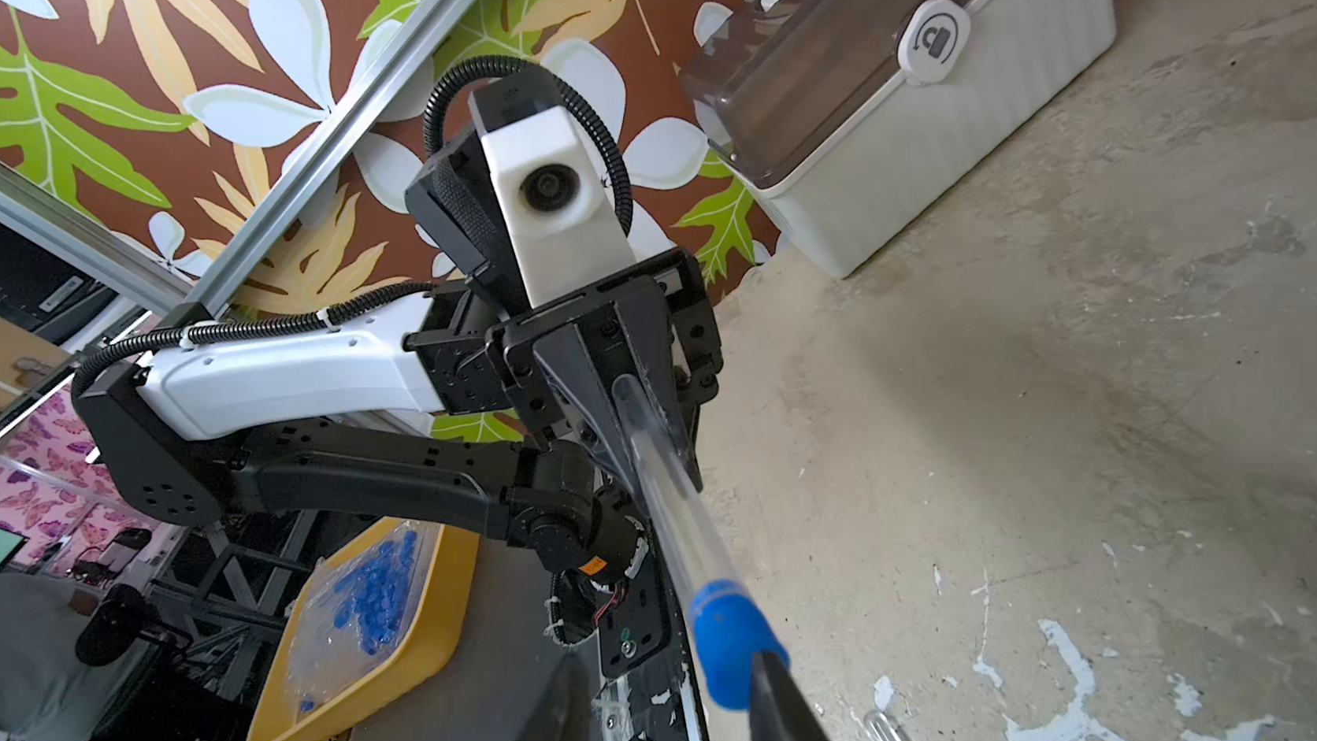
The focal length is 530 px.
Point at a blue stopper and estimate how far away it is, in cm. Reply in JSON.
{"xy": [728, 645], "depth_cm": 9.9}
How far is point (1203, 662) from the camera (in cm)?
24.0
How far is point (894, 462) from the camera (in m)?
0.394
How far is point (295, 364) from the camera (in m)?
0.322
